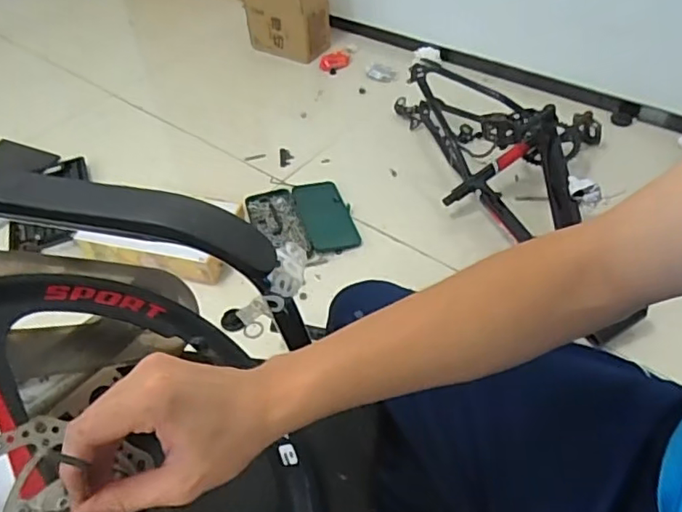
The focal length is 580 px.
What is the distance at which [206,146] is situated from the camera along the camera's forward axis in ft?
5.474

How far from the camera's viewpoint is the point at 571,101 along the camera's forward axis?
166.8cm

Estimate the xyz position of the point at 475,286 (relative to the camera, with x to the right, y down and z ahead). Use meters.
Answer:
(0.085, 0.019, 0.371)

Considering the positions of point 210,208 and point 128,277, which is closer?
point 210,208

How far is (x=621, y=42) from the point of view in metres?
1.887

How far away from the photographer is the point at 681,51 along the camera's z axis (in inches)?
76.77

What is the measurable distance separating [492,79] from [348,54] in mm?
487

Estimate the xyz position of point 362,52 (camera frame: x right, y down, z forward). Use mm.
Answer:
(74, -700, 1963)

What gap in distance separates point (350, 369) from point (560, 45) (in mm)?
1822

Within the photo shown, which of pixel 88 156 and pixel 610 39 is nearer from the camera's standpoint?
pixel 88 156

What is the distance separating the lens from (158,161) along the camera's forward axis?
1623 millimetres

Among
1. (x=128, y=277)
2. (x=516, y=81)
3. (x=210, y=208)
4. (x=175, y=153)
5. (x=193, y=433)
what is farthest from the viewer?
(x=516, y=81)

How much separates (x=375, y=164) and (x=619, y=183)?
0.639 meters

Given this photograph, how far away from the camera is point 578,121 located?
1584 mm

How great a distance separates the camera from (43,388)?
0.482 meters

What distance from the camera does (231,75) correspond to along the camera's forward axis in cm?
191.3

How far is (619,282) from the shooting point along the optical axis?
14.10 inches

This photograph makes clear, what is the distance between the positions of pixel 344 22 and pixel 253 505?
6.296 feet

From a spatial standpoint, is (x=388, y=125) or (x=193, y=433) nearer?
(x=193, y=433)

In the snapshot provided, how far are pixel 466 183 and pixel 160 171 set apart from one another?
842 millimetres

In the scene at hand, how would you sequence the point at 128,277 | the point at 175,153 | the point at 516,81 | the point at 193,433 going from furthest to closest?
the point at 516,81, the point at 175,153, the point at 128,277, the point at 193,433

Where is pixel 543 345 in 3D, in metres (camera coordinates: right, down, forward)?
(0.131, 0.058, 0.384)

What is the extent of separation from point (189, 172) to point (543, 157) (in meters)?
0.936
